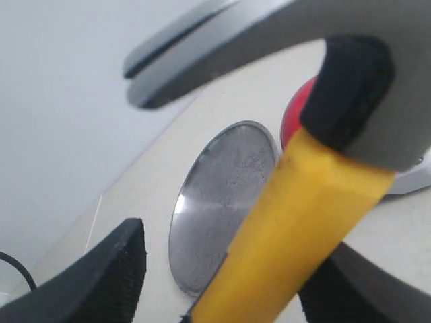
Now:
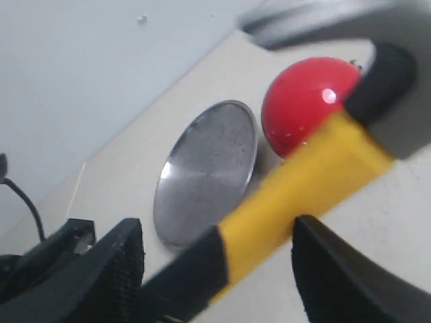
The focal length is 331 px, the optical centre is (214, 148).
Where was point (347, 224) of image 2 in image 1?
[403, 267]
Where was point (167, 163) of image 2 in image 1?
[180, 195]
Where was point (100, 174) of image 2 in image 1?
[115, 208]
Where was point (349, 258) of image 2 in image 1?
on the gripper
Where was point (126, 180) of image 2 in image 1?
[141, 213]
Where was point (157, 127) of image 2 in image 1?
[170, 155]
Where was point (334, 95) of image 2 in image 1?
hidden
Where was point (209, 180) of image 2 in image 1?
[228, 212]
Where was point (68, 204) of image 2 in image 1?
[86, 241]
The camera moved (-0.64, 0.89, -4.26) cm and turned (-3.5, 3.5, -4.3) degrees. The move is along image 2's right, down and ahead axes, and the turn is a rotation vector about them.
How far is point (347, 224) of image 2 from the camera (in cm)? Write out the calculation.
In image 1: (403, 267)
Lens distortion: small
With the camera's turn undone = (403, 267) rotated by (3.5, -3.5, 4.3) degrees = (365, 254)
Parallax in y = 254 - 224 = 30 px
Pixels from centre = 254 - 148 = 106 px
Depth = (focal length * move down - pixels from centre * move ahead) / parallax = (331 * 0.89 - 106 * (-4.26)) / 30 = (294.59 - (-451.56)) / 30 = 746.15 / 30 = 24.9 cm
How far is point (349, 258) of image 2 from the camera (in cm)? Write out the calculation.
In image 1: it moves with the camera, so can't triangulate
Estimated depth ≈ 8.7 cm
